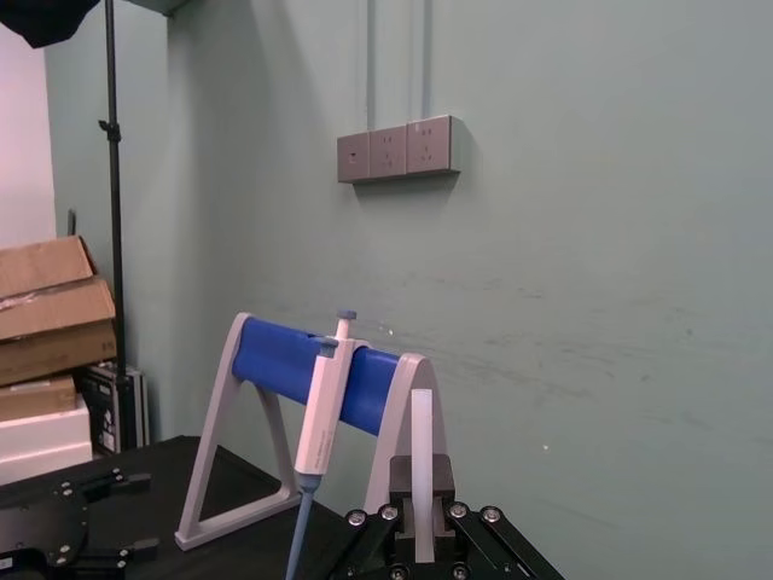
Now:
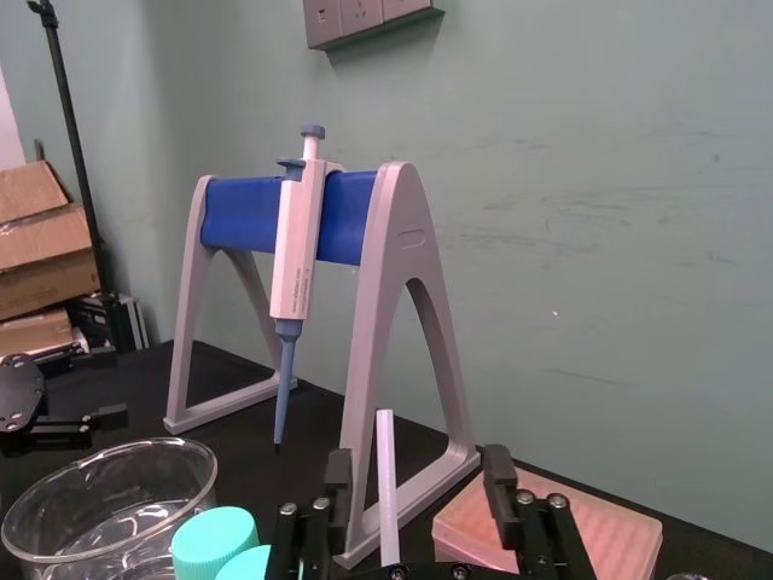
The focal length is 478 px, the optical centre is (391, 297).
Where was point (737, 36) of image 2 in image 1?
[702, 236]
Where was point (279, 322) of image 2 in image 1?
[302, 476]
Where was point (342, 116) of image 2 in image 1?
[362, 241]
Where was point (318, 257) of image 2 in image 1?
[341, 419]
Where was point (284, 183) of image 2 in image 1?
[319, 357]
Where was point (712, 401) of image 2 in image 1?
[689, 552]
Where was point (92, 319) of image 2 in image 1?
[96, 388]
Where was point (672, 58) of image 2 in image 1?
[650, 243]
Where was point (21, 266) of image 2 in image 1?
[38, 333]
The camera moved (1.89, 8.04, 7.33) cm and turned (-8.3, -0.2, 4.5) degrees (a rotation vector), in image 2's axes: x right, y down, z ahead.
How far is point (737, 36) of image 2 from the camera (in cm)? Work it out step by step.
In image 1: (702, 236)
Lens distortion: small
Corrected for the turn = (702, 236) rotated by (8.3, 0.2, -4.5) degrees = (706, 138)
Parallax in y = 138 - 36 = 102 px
Pixels from centre = 138 - 297 = -159 px
Depth = (focal length * move down - pixels from centre * move ahead) / parallax = (478 * 8.04 - (-159) * 7.33) / 102 = (3843.12 - (-1165.47)) / 102 = 5008.59 / 102 = 49.1 cm
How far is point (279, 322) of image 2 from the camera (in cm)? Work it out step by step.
In image 1: (302, 476)
Lens distortion: small
Corrected for the turn = (302, 476) rotated by (8.3, 0.2, -4.5) degrees = (319, 407)
Parallax in y = 407 - 322 = 85 px
Pixels from centre = 407 - 297 = 110 px
Depth = (focal length * move down - pixels from centre * move ahead) / parallax = (478 * 8.04 - 110 * 7.33) / 85 = (3843.12 - 806.3) / 85 = 3036.82 / 85 = 35.7 cm
